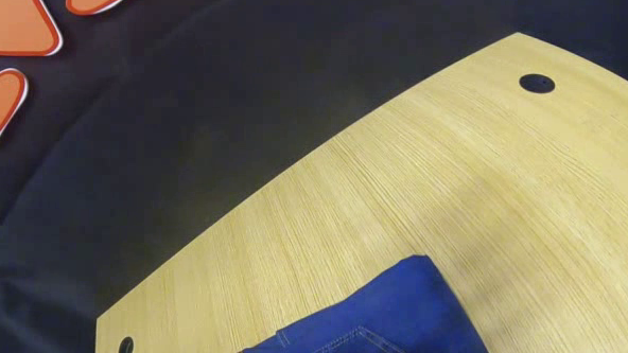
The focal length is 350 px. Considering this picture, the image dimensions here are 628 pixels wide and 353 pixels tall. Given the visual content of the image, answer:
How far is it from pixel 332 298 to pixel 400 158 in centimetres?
23.5

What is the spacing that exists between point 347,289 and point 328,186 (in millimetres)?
188

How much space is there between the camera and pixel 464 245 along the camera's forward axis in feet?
1.107

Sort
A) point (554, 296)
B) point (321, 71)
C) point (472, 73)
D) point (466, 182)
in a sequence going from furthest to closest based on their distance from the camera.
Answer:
1. point (472, 73)
2. point (321, 71)
3. point (466, 182)
4. point (554, 296)

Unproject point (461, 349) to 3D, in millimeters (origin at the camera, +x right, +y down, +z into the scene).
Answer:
(137, 159, 244)

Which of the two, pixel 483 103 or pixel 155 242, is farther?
pixel 155 242

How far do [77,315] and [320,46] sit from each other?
2.455ft

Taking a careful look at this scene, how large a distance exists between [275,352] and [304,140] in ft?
1.135

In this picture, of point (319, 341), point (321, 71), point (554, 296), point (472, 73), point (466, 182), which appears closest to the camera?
point (554, 296)

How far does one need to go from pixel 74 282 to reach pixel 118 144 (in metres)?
0.359

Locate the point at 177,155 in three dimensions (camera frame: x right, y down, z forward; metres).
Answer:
(-0.182, -0.039, 0.440)

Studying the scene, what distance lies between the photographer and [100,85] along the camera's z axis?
0.319 m

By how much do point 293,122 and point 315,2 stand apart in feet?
0.663

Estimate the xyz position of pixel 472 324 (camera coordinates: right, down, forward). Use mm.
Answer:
(153, 142, 263)

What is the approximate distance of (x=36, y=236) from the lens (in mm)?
398

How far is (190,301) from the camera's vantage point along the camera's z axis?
494mm

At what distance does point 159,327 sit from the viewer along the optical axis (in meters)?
0.492

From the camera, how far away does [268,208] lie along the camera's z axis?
1.777 ft

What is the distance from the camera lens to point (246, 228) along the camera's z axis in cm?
53.9

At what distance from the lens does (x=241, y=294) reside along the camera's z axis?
45.1 cm

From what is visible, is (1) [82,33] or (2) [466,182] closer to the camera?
(1) [82,33]

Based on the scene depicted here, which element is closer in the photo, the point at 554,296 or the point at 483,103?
the point at 554,296

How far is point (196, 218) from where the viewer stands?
54.1cm
